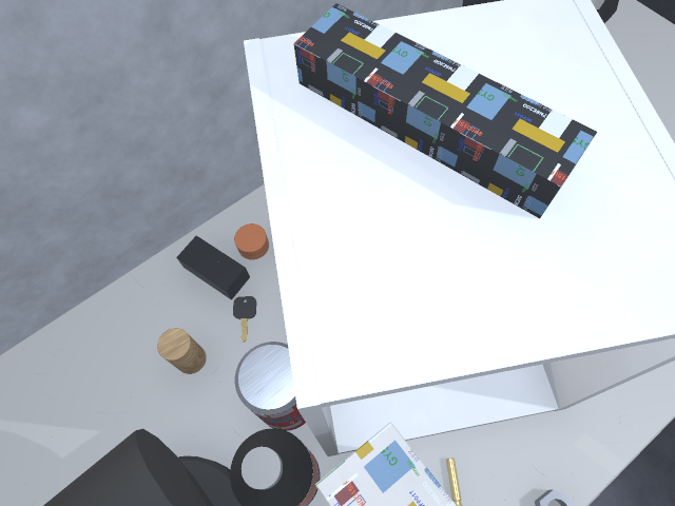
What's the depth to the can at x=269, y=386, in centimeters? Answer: 46.0 cm
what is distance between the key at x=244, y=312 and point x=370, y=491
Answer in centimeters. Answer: 32.7 cm
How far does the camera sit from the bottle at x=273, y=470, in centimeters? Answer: 39.1 cm
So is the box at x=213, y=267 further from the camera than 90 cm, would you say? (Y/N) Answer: N
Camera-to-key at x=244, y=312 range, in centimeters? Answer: 61.7 cm
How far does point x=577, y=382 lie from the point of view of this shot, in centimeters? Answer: 49.6 cm
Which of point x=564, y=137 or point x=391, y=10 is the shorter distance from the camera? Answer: point x=564, y=137
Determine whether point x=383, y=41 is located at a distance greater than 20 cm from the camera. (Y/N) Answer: Y
